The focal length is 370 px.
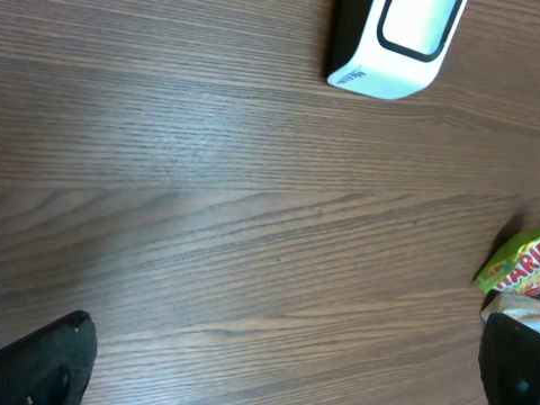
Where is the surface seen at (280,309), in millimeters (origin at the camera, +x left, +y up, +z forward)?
(-11, -105, 357)

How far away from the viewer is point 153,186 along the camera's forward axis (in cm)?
29.8

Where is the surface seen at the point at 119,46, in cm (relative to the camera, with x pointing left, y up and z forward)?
(11.3, 11.7, 27.7)

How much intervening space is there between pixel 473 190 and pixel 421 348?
0.673 feet

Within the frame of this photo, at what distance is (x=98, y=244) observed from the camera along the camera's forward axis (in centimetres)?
28.8

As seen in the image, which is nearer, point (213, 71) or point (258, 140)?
point (213, 71)

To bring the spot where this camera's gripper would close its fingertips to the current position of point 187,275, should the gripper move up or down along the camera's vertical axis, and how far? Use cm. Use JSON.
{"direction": "down", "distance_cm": 2.9}

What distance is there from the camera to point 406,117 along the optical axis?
390mm

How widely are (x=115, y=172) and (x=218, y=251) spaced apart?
107 millimetres

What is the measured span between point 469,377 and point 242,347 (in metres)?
0.344

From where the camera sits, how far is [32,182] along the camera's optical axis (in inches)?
10.47

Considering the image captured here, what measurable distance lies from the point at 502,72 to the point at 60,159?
490mm

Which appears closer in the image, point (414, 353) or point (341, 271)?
point (341, 271)

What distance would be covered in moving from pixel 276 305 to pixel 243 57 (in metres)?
0.230

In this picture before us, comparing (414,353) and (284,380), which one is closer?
(284,380)

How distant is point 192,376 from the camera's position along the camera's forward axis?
0.331 meters

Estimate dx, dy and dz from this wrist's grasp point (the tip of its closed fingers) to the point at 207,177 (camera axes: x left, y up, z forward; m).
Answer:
(0.055, 0.056, 0.219)

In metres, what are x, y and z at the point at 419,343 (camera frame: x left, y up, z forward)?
(-0.182, -0.173, 0.438)

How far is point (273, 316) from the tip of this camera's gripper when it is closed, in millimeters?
272

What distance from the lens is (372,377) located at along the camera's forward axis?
1.361ft

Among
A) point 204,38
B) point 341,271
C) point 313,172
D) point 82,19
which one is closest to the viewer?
point 82,19

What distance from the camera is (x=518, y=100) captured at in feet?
1.501

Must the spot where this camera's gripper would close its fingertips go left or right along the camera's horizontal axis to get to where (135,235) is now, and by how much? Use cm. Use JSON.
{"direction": "left", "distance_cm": 11.0}

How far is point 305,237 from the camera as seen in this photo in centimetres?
35.8

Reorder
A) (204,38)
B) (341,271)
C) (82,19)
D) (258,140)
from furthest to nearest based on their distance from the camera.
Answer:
(341,271)
(258,140)
(204,38)
(82,19)

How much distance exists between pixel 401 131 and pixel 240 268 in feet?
0.734

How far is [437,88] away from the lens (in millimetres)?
402
